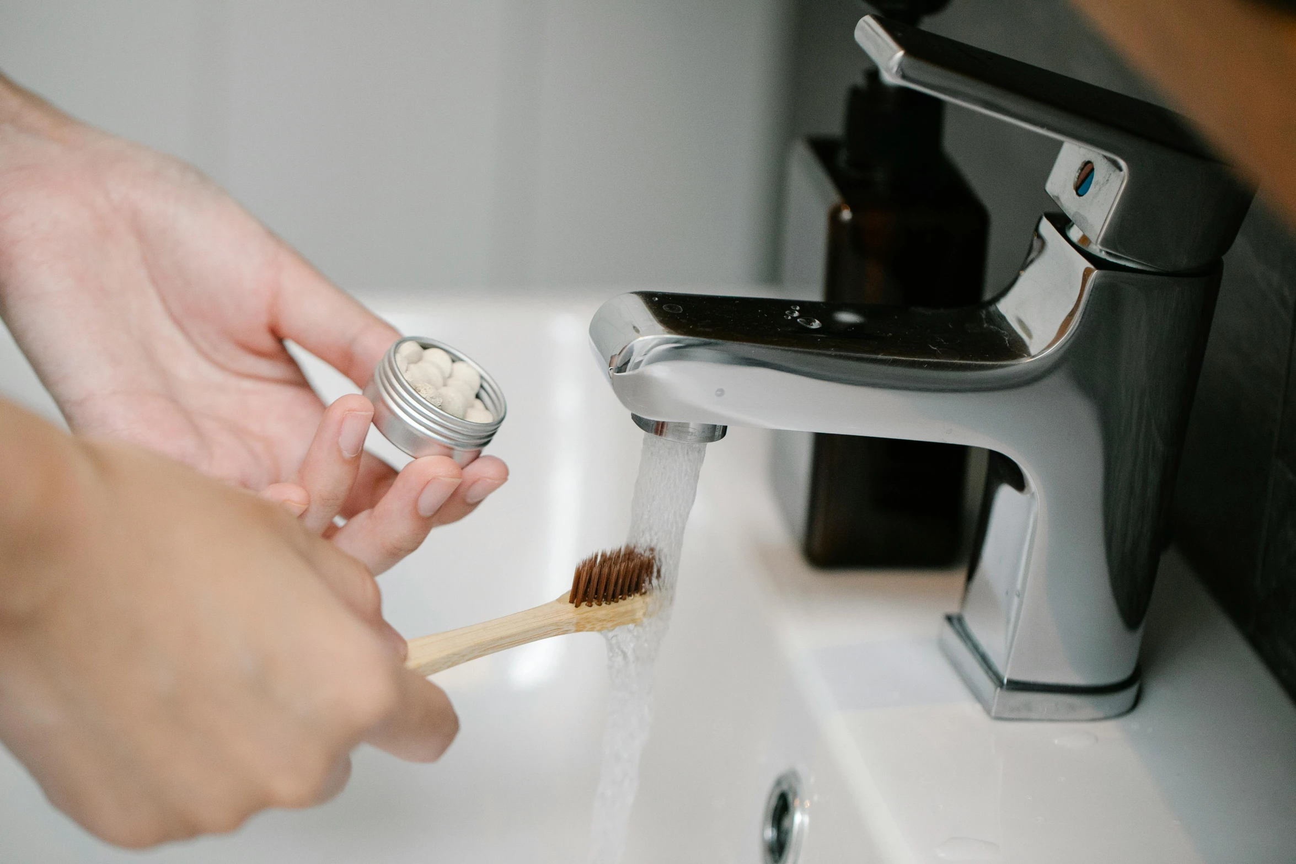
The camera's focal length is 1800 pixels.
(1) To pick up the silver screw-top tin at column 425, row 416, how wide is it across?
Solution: around 37 millimeters
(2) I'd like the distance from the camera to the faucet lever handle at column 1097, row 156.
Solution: around 432 millimeters
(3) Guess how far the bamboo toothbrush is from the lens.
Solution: around 469 millimeters
